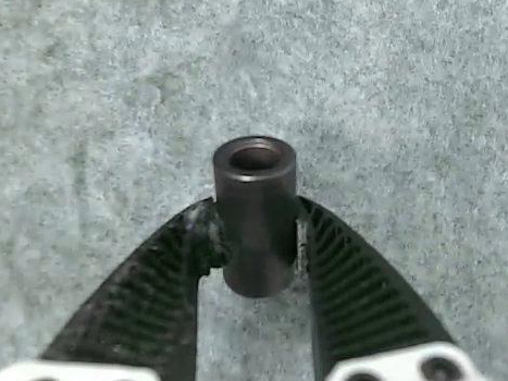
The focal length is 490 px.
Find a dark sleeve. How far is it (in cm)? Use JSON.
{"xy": [256, 208], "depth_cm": 11.4}
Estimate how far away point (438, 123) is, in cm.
18.1
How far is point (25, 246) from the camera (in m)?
0.140
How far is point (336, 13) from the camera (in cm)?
17.9
